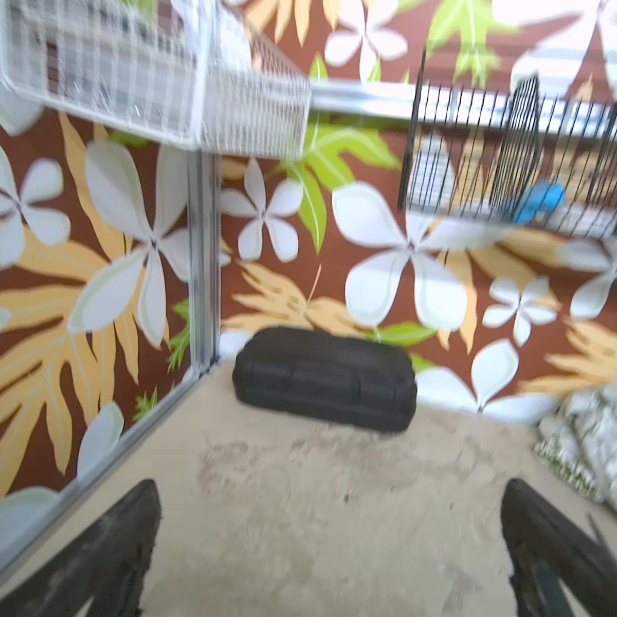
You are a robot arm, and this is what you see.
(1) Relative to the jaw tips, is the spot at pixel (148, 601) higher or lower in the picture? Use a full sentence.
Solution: The spot at pixel (148, 601) is lower in the picture.
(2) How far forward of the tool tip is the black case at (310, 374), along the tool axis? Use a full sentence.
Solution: The black case at (310, 374) lies ahead of the gripper tips, along the gripper axis, by 11.7 in.
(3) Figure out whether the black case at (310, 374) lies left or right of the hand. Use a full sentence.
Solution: In this image, the black case at (310, 374) sits on the gripper's left.
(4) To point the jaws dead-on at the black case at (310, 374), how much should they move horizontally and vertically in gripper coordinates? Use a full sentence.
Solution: To center the black case at (310, 374) on the tool axis, the gripper moves 1.0 in left and 7.4 in down.
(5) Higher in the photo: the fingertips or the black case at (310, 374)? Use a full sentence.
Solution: In the photo, the black case at (310, 374) appears higher than the fingertips.
